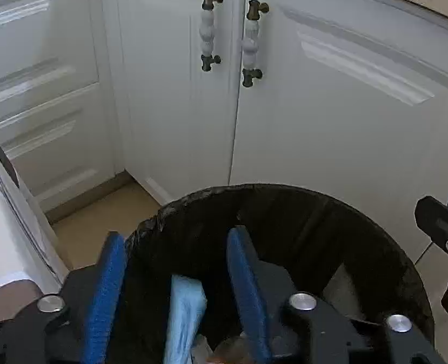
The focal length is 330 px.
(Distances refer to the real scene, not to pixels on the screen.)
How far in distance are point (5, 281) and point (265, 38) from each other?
38.1cm

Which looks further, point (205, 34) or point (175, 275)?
point (205, 34)

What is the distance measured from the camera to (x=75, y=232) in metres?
0.870

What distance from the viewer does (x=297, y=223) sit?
1.059 feet

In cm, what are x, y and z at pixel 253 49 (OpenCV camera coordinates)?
(3.9, -16.2, 38.4)

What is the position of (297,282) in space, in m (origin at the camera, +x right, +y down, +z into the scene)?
(0.082, 0.110, 0.346)

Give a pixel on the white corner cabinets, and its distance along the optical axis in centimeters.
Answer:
[343,97], 35.7 centimeters

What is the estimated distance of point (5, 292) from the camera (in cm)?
14.3

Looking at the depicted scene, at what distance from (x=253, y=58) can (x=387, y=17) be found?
0.181m

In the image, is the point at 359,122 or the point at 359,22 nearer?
the point at 359,22

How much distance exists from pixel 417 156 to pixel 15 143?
2.506 feet

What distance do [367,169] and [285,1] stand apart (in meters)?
0.221

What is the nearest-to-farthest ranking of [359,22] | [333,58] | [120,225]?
[359,22] < [333,58] < [120,225]

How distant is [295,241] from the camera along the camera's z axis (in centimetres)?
32.9

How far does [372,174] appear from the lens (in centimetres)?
37.6

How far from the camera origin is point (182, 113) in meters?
0.599

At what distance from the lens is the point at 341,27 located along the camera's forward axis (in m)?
0.312

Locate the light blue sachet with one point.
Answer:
(184,322)

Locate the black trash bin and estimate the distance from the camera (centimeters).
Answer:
(285, 205), 31.9 centimeters

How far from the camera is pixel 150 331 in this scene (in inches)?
11.45
